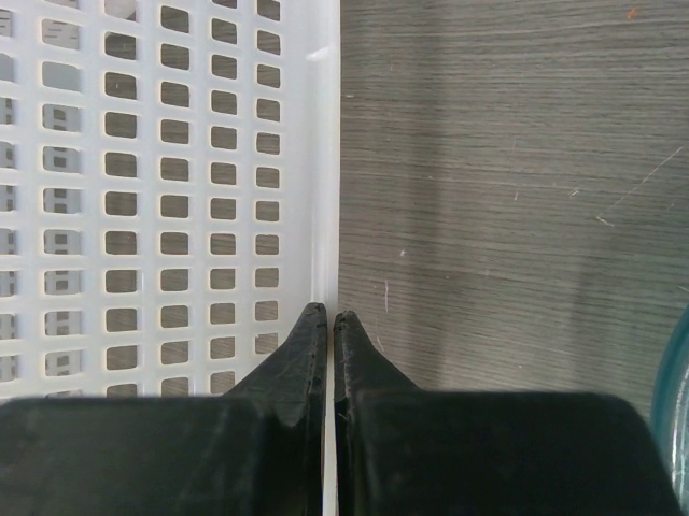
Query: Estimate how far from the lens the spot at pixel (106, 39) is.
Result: Around 14.9 cm
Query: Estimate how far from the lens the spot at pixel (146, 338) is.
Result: Around 15.6 cm
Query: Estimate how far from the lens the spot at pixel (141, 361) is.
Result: Around 15.8 cm
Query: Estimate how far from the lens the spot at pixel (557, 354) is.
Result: Around 22.1 cm
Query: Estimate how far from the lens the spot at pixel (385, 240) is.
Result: Around 25.1 cm
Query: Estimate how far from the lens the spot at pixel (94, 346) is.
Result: Around 15.1 cm
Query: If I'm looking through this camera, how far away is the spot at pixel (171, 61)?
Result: Around 15.5 cm
